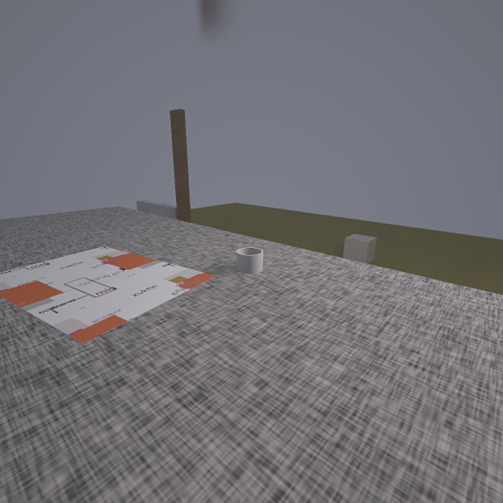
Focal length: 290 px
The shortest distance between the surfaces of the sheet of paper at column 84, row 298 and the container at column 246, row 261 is 1.5 inches.
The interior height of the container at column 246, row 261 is 1.0 inches.
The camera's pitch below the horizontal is 18°.
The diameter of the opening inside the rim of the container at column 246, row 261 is 1.6 inches.
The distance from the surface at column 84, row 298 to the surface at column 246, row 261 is 9.0 inches.
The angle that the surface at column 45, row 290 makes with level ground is 0°.
